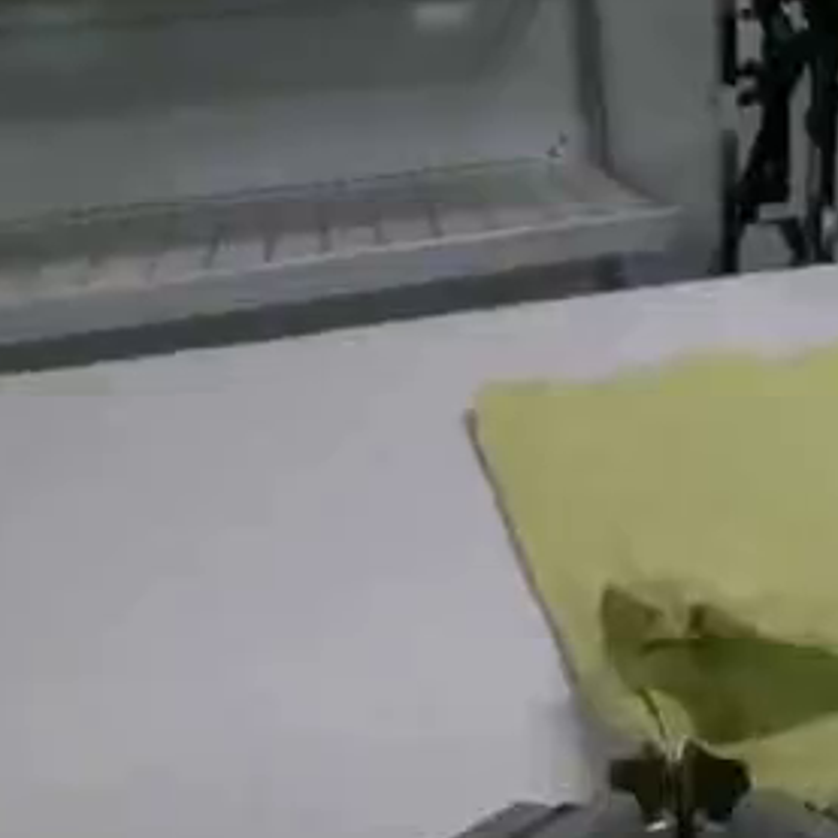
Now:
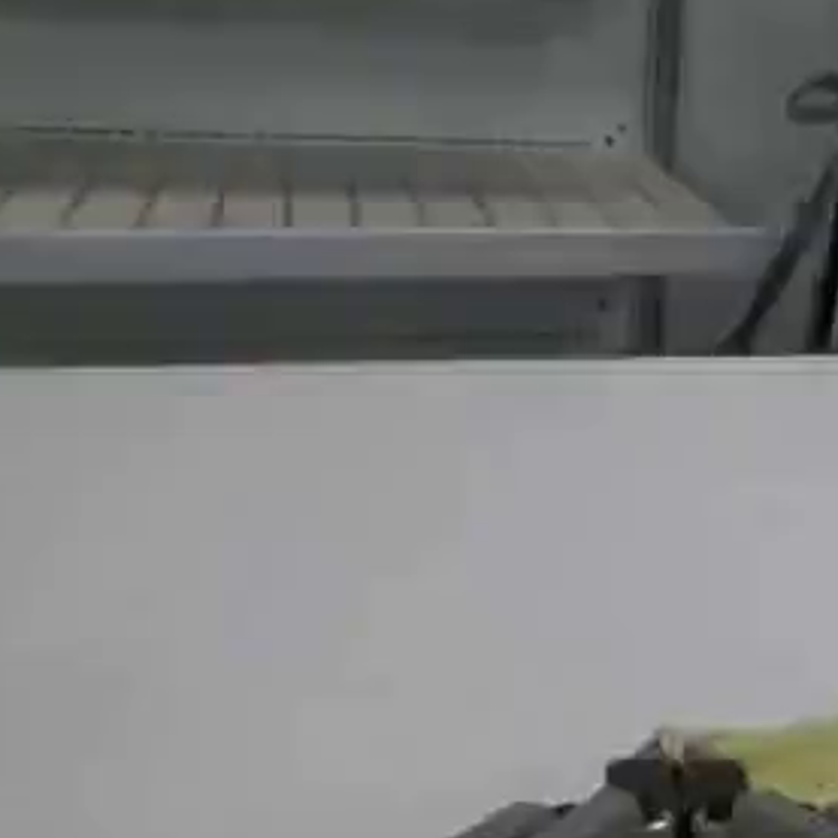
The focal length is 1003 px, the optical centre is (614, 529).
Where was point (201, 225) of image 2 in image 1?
[198, 270]
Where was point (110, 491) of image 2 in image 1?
[109, 429]
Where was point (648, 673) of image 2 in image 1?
[456, 480]
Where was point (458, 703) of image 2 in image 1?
[327, 507]
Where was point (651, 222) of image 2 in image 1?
[580, 215]
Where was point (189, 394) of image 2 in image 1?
[166, 368]
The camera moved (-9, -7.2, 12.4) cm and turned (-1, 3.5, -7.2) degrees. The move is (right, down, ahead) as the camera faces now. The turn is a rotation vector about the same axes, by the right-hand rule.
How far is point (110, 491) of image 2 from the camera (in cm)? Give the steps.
Same point in image 1: (109, 429)
Lens distortion: small
Without the rotation = (109, 429) rotated by (1, -3.5, 7.2) degrees = (47, 339)
Parallax in y = 339 - 491 = -152 px
Pixels from centre = 339 - 529 = -190 px
Depth = (focal length × move down - pixels from centre × move ahead) / parallax = (1003 × (-7.2) - (-190) × 12.4) / (-152) = (-7221.6 - (-2356)) / (-152) = -4865.6 / (-152) = 32.0 cm
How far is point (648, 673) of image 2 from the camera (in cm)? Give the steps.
Same point in image 1: (456, 480)
Lens distortion: small
Without the rotation = (456, 480) rotated by (1, -3.5, 7.2) degrees = (401, 438)
Parallax in x = 401 - 648 = -247 px
Pixels from centre = 401 - 614 = -213 px
Depth = (focal length × move right - pixels from centre × move ahead) / parallax = (1003 × (-9) - (-213) × 12.4) / (-247) = (-9027 - (-2641.2)) / (-247) = -6385.8 / (-247) = 25.9 cm
